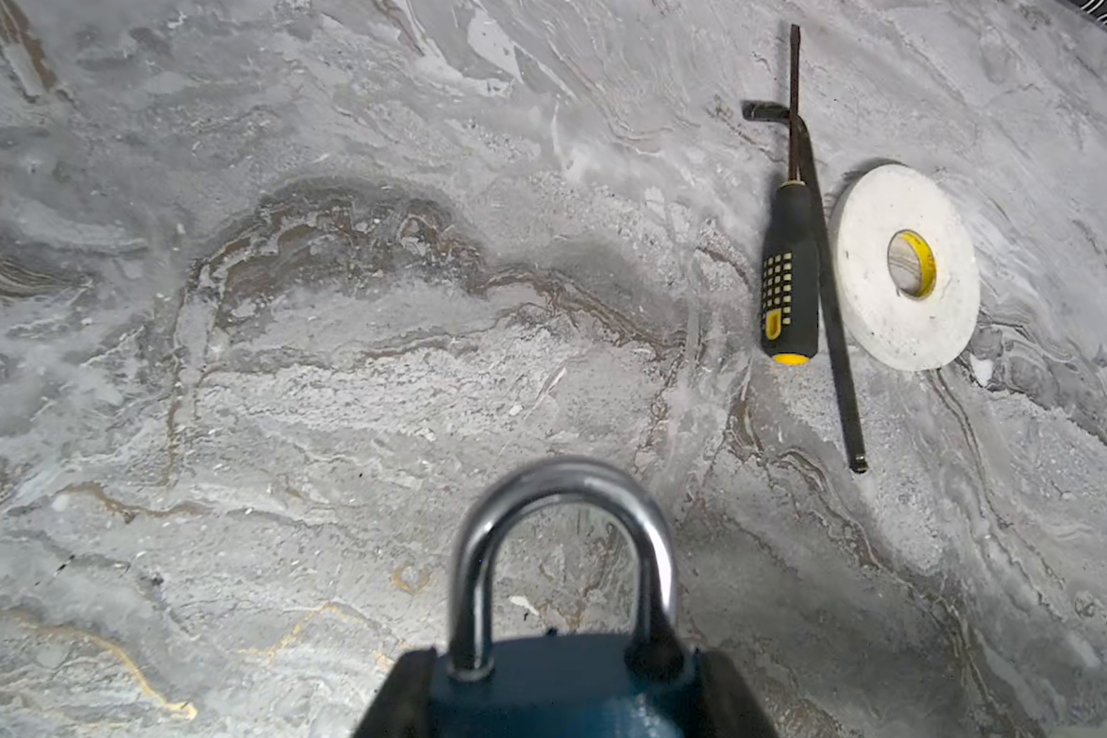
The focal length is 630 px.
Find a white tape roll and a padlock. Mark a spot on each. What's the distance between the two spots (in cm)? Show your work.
White tape roll: pixel (908, 278), depth ~ 39.5 cm
Padlock: pixel (561, 714), depth ~ 7.8 cm
Offset across the image ~ 22.7 cm
Depth offset = 39.5 - 7.8 = 31.7 cm
Distance = sqrt(offset across the image**2 + depth offset**2) = sqrt(22.7**2 + 31.7**2) = 39.0 cm
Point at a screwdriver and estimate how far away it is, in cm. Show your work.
Position in the image: (788, 246)
Opposite edges: (789, 364), (799, 30)
Size in pixels = sqrt((799 - 789)**2 + (364 - 30)**2) = 334 px
True size ~ 19.2 cm
Depth = focal length * true size / size in pixels = 630 * 19.2 / 334 = 36.2 cm
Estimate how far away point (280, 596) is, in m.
0.240
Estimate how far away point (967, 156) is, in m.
0.443
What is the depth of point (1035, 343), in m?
0.437
